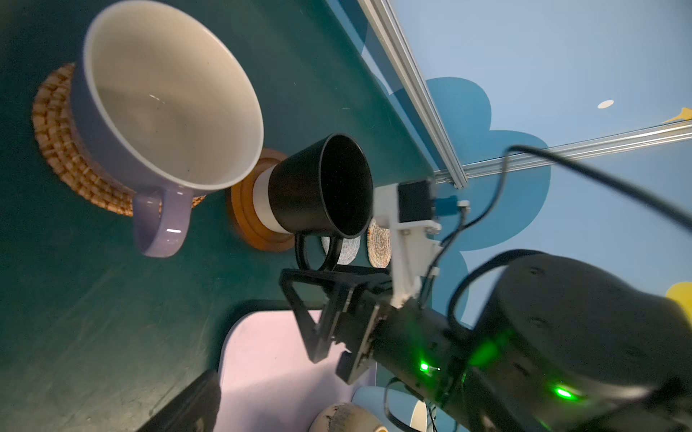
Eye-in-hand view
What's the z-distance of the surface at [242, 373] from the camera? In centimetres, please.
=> 24.2
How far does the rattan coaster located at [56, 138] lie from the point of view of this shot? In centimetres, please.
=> 14.5
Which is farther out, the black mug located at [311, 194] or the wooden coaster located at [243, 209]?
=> wooden coaster
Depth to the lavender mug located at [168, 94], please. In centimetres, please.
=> 17.6
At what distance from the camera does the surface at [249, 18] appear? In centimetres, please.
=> 26.4
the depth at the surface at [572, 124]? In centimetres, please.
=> 58.7
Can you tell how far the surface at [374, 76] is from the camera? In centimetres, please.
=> 49.6
